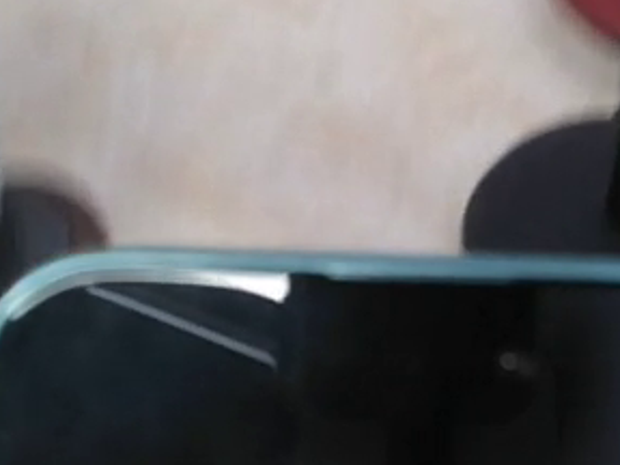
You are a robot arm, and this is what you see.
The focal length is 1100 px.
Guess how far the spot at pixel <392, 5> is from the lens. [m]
Roughly 0.465 metres.

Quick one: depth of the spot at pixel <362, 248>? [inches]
Close to 15.2 inches.

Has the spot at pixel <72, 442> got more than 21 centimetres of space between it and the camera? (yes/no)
No.

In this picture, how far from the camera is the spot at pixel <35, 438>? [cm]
Depth: 8.5 centimetres.

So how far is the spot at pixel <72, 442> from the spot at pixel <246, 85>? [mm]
approx 368 millimetres

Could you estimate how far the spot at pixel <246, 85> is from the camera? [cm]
It's roughly 44.5 centimetres from the lens.

